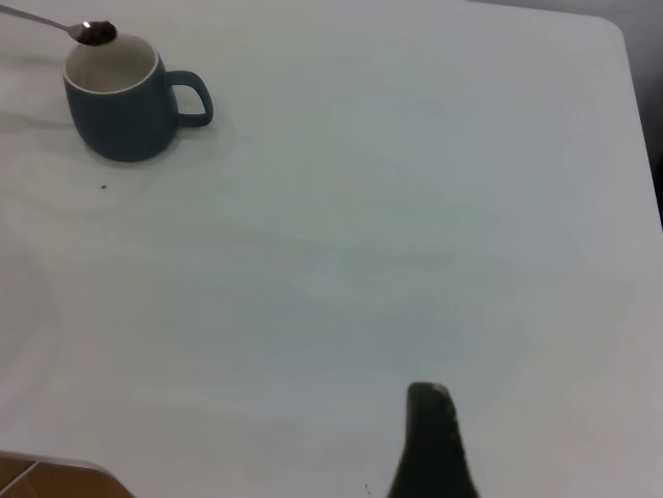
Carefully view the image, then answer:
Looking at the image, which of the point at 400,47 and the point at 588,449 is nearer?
the point at 588,449

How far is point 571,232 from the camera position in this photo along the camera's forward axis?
1.905 feet

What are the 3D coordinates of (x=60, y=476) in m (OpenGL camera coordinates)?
(-0.192, -0.161, -0.460)

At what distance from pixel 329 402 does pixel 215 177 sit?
9.59 inches

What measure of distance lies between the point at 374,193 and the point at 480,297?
5.49 inches

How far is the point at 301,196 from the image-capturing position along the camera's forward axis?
59.3 cm

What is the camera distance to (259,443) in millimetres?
473

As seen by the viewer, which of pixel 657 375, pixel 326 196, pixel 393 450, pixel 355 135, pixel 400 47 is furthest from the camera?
pixel 400 47

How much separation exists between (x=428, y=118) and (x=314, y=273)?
0.22m

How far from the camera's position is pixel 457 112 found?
2.151ft

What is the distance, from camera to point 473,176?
2.007ft

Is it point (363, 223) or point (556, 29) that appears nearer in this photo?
point (363, 223)

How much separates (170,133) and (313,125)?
141 millimetres

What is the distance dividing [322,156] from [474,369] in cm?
25.2

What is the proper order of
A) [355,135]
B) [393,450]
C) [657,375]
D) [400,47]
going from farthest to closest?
[400,47] → [355,135] → [657,375] → [393,450]

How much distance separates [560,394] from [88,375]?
14.59 inches

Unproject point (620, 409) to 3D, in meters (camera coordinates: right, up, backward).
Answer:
(0.229, -0.121, -0.495)

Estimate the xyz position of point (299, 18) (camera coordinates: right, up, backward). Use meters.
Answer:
(-0.030, 0.270, -0.725)

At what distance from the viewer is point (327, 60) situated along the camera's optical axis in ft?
2.27

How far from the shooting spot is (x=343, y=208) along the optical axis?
0.59 metres

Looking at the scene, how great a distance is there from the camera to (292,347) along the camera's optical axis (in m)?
0.51

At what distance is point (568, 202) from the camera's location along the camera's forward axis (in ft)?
1.97
